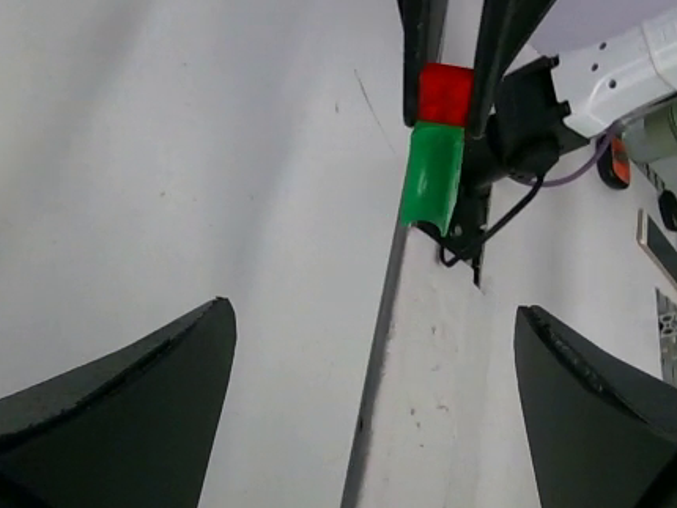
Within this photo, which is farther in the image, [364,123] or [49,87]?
[364,123]

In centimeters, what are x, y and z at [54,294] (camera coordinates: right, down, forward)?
(-15.5, 2.2, 35.2)

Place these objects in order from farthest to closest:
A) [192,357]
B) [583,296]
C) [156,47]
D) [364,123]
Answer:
[583,296] → [364,123] → [156,47] → [192,357]

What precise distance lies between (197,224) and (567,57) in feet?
1.08

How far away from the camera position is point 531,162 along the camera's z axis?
530mm

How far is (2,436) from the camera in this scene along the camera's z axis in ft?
0.24

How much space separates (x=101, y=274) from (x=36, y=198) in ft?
0.18

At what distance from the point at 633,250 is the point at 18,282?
80.9 centimetres

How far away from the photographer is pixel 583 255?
0.77 meters

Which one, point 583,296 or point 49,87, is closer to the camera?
point 49,87

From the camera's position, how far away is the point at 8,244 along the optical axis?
13.58 inches

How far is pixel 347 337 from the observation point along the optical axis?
47.9 cm

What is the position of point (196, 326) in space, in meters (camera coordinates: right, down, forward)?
(-0.028, 0.015, 0.128)

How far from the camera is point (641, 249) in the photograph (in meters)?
0.90

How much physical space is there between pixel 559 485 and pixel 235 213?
36.1 centimetres

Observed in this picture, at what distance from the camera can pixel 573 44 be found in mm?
799

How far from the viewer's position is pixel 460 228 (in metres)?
0.59

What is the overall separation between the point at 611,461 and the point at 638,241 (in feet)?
3.00

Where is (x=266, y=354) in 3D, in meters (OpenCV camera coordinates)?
(-0.048, 0.069, 0.428)

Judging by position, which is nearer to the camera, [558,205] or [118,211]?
[118,211]

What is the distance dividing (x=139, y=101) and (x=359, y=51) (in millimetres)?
246

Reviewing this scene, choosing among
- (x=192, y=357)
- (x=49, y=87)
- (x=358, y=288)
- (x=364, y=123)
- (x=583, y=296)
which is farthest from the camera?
(x=583, y=296)

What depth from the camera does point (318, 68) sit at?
0.55m
